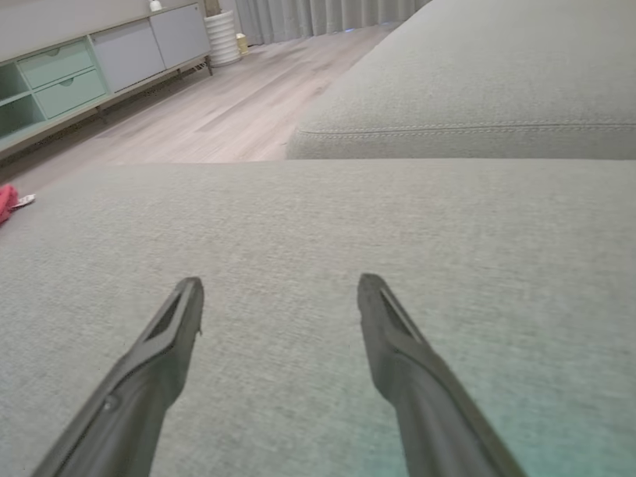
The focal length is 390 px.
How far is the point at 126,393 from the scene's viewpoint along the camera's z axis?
67 millimetres

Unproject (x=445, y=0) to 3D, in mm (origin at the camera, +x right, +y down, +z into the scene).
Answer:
(317, -595, 1017)

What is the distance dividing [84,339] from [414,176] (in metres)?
0.21

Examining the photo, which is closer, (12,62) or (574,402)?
(574,402)

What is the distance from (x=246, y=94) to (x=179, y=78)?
49.62 inches

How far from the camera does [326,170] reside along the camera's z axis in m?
0.29

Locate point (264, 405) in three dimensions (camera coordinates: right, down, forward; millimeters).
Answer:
(-17, 54, 120)

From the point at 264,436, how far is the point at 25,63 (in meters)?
2.28

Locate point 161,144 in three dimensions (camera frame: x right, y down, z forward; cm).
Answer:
(-70.9, -42.7, 170.2)

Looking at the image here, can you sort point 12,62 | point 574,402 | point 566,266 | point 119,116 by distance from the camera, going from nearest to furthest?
point 574,402, point 566,266, point 12,62, point 119,116

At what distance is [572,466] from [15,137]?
7.523ft

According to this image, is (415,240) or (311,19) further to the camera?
(311,19)

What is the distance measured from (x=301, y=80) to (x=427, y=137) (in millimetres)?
1948

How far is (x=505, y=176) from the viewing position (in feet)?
0.77

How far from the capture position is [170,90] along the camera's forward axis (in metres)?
2.74

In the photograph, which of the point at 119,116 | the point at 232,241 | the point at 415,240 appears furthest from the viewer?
the point at 119,116

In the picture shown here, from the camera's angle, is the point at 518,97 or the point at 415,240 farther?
the point at 518,97

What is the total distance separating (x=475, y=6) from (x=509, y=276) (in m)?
0.81

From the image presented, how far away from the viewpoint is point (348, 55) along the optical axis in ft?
8.20

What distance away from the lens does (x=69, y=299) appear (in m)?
0.19

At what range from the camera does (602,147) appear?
1.211 feet

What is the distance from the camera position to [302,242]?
0.20 meters

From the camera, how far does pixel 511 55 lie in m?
0.47
